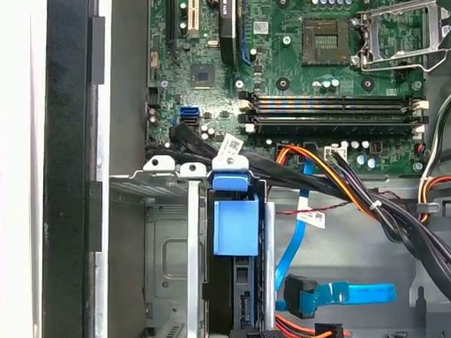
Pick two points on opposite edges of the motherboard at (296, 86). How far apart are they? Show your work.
True size ≈ 23.9 cm
Opposite edges: (149, 86), (424, 86)
Size in the image = 424 − 149 = 275 px
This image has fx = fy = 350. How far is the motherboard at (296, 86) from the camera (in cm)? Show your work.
Distance from the camera = focal length × true size / size in the image = 350 × 23.9 / 275 = 30.4 cm
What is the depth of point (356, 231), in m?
0.323
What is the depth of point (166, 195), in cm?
29.0
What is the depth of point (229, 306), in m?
0.170
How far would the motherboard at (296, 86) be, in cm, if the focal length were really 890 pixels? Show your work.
Distance from the camera = focal length × true size / size in the image = 890 × 23.9 / 275 = 77.3 cm
